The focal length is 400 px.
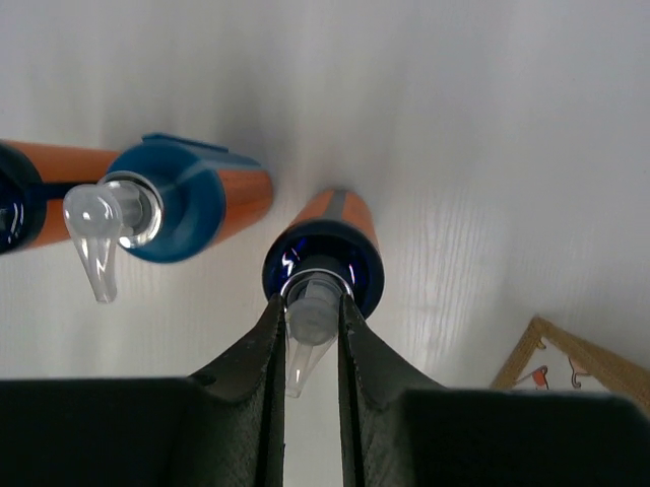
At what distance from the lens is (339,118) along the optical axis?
0.955 feet

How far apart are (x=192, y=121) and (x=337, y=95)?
0.110 m

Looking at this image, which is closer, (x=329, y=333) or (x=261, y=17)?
(x=329, y=333)

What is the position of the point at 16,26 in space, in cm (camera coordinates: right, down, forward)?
(-22.8, -16.3, 29.2)

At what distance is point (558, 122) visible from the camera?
0.282 m

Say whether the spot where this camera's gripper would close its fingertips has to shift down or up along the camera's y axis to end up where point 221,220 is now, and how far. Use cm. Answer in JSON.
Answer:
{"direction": "up", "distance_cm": 3.2}

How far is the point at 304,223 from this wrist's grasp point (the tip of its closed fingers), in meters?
0.038

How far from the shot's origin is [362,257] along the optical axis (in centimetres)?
17.1

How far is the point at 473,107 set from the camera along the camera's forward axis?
28.4 centimetres

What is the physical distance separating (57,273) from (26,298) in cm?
3.7

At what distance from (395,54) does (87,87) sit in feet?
0.756

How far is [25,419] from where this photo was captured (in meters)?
0.032

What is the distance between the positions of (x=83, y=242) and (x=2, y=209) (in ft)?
0.261

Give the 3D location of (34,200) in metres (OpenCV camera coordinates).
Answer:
(-0.135, -0.022, 0.182)

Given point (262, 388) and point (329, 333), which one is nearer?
point (262, 388)

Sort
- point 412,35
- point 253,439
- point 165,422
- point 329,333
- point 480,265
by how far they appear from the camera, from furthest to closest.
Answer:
point 480,265 → point 412,35 → point 329,333 → point 253,439 → point 165,422

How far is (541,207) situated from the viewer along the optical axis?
0.294 meters

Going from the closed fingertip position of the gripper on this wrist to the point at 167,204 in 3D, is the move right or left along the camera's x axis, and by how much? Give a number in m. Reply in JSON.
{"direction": "left", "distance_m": 0.059}

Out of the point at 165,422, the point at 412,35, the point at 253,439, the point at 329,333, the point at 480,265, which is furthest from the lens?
the point at 480,265

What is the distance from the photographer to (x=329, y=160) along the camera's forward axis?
297mm

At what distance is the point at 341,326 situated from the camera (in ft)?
0.404

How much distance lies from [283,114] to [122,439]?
0.283m

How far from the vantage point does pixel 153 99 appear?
296mm

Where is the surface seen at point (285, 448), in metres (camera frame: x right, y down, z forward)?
(-0.034, 0.178, 0.349)

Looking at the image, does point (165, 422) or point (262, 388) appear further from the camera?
point (262, 388)

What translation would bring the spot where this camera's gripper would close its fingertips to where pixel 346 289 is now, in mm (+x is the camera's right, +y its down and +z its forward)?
(12, -3, 7)

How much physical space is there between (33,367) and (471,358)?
376mm
